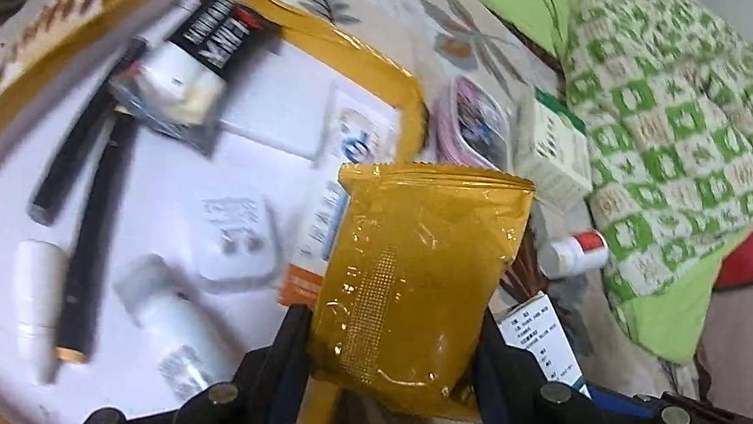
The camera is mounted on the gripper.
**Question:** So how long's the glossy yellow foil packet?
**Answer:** I'd guess 7.1 centimetres.

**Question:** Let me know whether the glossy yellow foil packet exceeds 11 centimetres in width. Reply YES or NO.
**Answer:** NO.

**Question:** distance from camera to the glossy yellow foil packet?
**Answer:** Around 11.2 centimetres.

